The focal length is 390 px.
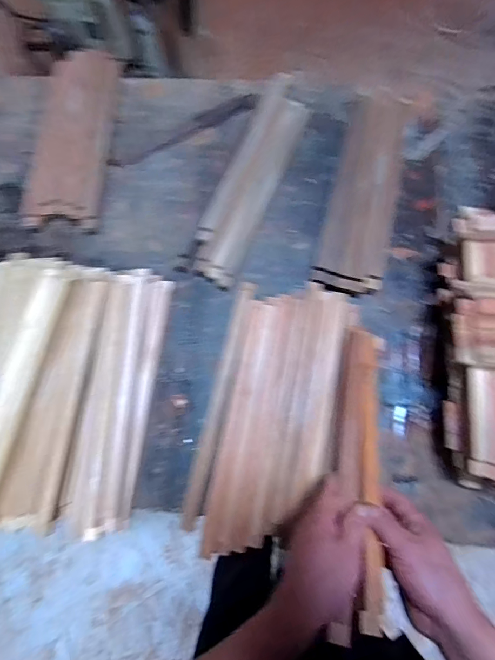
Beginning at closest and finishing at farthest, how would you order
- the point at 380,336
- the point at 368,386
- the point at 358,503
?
the point at 358,503 < the point at 368,386 < the point at 380,336

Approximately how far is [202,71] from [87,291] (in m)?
1.39

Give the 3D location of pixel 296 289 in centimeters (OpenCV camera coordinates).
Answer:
(7.6, -6.3, 59.4)

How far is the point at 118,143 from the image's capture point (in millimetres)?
696

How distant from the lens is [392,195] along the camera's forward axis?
2.105ft

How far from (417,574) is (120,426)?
38.6 cm

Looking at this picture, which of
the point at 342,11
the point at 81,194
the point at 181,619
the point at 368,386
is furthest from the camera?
the point at 342,11

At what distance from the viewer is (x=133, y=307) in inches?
22.44

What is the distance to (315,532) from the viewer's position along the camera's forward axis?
0.39 metres

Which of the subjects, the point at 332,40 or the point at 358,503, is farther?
the point at 332,40

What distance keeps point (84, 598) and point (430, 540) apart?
1192 mm

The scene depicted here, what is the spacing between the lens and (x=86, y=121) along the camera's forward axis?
0.68 m

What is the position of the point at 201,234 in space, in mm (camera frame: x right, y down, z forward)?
(-76, -159, 638)

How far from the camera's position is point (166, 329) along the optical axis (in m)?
0.61

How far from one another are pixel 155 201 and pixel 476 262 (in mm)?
513

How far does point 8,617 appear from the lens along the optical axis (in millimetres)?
1159

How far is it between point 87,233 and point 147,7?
1.00 metres

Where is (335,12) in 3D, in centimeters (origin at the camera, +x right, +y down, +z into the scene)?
(37.7, -136.2, 165.5)

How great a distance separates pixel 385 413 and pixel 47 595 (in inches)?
48.16

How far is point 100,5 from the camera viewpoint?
3.601 ft

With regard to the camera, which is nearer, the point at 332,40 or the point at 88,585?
the point at 88,585

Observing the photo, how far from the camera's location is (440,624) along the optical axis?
0.34m

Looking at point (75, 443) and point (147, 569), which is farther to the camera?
point (147, 569)
